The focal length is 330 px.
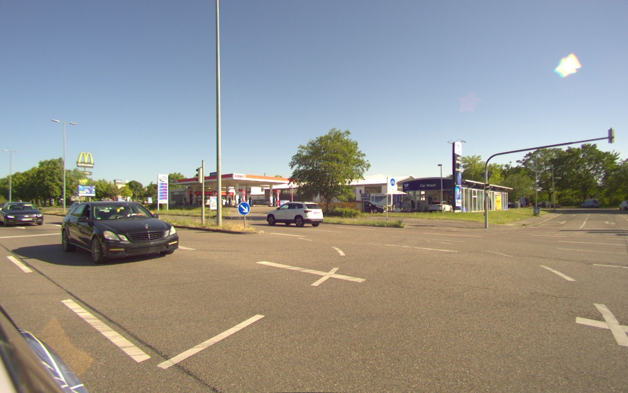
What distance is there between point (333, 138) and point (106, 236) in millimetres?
25610

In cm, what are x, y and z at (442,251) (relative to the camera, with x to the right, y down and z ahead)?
(390, 160, 953)

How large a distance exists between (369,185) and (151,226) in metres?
59.1

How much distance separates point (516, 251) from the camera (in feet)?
33.0

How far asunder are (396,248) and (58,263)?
906cm

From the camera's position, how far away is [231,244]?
440 inches

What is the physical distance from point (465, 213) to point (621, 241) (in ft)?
68.5

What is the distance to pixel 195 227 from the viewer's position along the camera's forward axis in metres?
16.9

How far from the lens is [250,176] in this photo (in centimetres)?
6033

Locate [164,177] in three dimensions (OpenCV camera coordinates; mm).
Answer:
(-26167, -3249, 58912)

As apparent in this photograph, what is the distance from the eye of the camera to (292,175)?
35.0 metres

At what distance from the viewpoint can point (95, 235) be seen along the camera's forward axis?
323 inches

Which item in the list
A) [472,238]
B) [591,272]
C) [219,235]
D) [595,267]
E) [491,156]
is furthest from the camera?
[491,156]

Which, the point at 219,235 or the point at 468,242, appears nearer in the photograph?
the point at 468,242

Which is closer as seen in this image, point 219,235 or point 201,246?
point 201,246

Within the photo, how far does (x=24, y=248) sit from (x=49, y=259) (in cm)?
305

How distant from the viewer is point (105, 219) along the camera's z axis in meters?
9.11

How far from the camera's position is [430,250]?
1007 cm

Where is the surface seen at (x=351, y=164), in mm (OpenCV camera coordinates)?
(4237, -2955, 32640)

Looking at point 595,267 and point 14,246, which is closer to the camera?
point 595,267

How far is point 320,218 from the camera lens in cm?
1948

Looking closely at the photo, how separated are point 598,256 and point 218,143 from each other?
1516cm

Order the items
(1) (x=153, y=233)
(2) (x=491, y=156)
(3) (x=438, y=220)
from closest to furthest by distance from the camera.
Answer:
(1) (x=153, y=233), (2) (x=491, y=156), (3) (x=438, y=220)
